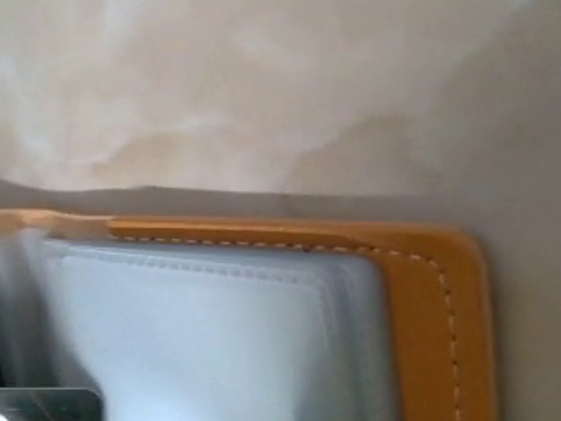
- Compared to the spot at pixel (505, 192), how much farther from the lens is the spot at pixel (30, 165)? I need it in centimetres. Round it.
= 5
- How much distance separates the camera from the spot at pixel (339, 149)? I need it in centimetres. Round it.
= 9
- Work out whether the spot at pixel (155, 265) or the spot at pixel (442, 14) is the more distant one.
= spot at pixel (155, 265)
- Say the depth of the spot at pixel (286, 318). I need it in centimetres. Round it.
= 9
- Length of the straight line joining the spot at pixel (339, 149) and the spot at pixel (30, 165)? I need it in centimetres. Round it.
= 6
